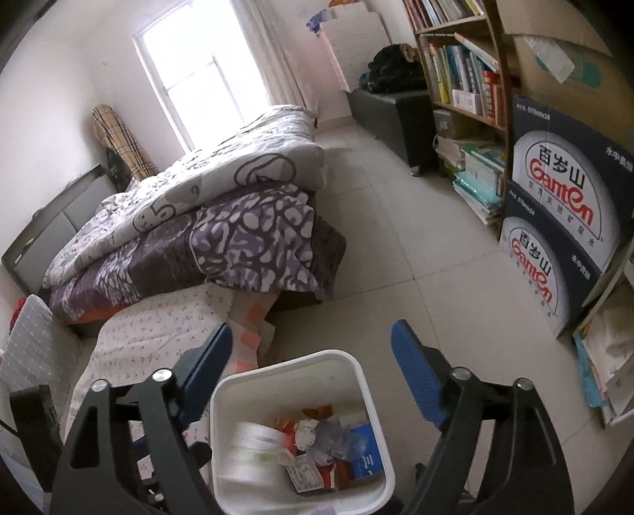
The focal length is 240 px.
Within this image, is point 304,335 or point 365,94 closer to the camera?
point 304,335

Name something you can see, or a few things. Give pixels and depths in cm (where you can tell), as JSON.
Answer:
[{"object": "cup", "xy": [253, 452]}, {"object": "bin", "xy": [356, 368], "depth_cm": 27.4}, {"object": "dark ottoman", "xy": [392, 115], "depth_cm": 89.6}]

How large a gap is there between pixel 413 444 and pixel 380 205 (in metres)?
0.86

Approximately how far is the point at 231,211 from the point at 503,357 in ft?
2.33

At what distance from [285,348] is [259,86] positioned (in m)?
2.35

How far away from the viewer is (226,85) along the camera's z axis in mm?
1857

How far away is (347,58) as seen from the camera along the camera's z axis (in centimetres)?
129.5

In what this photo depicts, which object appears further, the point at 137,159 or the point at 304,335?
the point at 137,159

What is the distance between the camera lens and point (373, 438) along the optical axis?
34.4 centimetres

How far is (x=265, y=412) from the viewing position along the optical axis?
0.38 metres

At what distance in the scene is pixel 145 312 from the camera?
19.79 inches

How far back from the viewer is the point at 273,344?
25.85 inches

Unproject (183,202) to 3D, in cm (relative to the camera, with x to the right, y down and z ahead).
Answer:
(-35.4, -16.6, 59.6)

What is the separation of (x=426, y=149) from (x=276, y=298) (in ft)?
2.89

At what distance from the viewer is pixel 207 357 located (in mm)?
88

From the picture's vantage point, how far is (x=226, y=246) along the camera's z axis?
49.3 cm

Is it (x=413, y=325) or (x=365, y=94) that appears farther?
(x=365, y=94)

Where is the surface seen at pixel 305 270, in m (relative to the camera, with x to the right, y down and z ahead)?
(-0.013, 0.017, 0.495)
